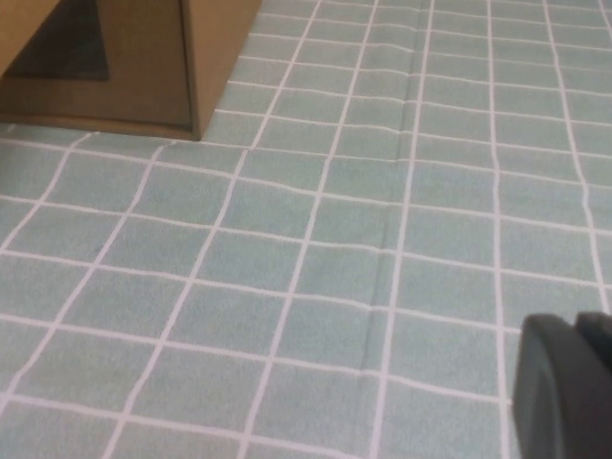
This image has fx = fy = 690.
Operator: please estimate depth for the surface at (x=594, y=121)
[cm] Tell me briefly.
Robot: 43.7 centimetres or so.
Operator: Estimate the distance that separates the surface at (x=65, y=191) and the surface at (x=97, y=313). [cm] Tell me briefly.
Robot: It's about 9.9 centimetres.
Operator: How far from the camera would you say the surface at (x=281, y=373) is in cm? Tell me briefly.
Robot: It's roughly 28.1 centimetres from the lens.
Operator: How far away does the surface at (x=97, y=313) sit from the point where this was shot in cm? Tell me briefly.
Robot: Roughly 30.6 centimetres from the viewpoint.
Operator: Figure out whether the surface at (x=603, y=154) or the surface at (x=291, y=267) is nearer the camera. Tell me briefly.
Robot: The surface at (x=291, y=267) is closer to the camera.
